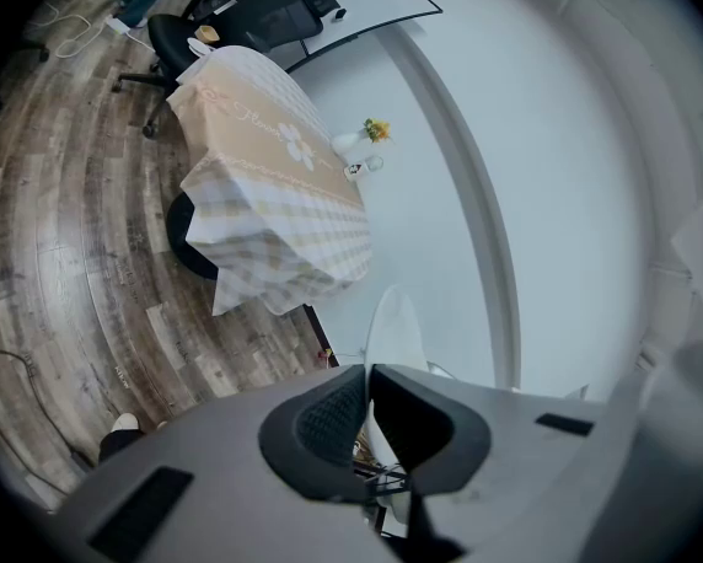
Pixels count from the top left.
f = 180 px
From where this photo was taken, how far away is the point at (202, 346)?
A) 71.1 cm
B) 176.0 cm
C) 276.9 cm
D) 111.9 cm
A)
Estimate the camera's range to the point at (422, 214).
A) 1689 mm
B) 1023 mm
B)
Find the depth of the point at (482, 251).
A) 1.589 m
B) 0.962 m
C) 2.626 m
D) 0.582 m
B)
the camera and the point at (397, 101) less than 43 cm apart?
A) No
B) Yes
A)
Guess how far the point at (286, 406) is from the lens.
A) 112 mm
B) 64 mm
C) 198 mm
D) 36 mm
B)
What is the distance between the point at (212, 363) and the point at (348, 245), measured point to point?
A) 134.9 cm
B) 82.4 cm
B)
